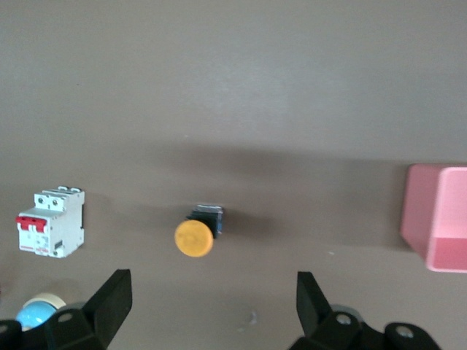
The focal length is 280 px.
**From the camera's viewpoint, on which side of the red button at 25,220 is the yellow cap at 193,236 located: left or right?
[a] right
[b] left**
[a]

**Relative to the pink bin at 433,229, is steering to the left a move toward or away from it?
[a] away from
[b] toward**
[a]

**After the wrist spins the camera half a turn around its viewing axis, where would the yellow cap at 193,236 be relative to the red button at 25,220: right or left?
[a] right
[b] left**
[b]

